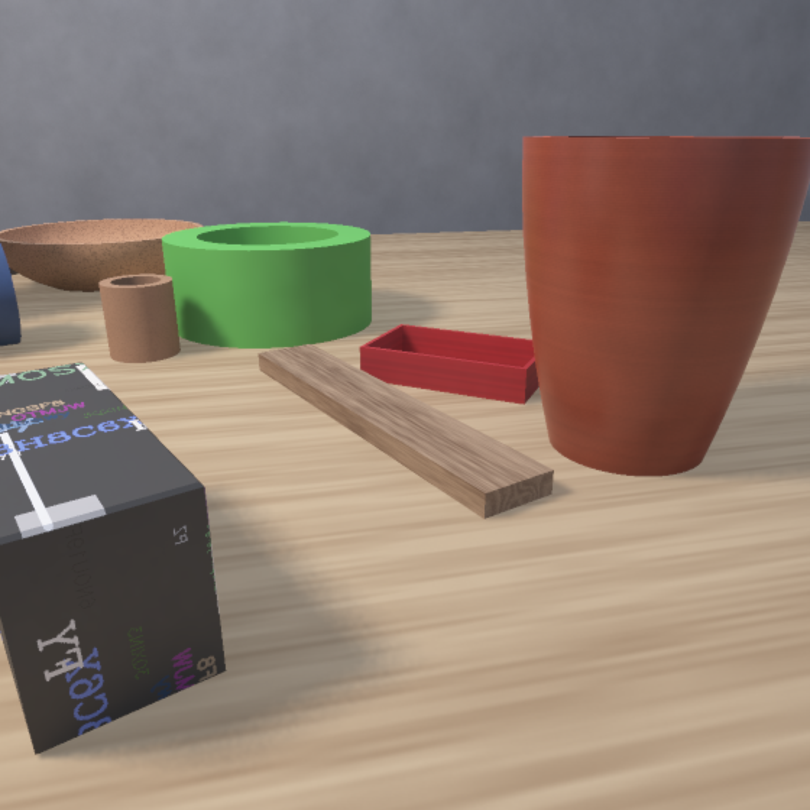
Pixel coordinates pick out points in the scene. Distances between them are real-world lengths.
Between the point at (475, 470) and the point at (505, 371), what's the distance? about 80 mm
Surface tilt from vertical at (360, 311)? about 0 deg
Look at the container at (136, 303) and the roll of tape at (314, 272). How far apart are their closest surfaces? about 10 mm
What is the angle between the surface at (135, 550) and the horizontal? about 90 deg
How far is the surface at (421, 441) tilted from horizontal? about 0 deg
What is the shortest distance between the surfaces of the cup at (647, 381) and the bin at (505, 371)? about 17 mm
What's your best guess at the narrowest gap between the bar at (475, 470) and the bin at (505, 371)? about 5 mm
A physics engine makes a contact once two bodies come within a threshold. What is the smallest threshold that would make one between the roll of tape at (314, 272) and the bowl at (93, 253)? about 56 mm
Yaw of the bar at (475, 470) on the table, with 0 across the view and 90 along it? about 56 deg
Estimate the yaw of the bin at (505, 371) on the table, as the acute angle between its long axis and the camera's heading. about 65 deg
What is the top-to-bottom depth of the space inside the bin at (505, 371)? about 13 mm
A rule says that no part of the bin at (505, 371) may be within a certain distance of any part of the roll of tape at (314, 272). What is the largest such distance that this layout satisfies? about 41 mm
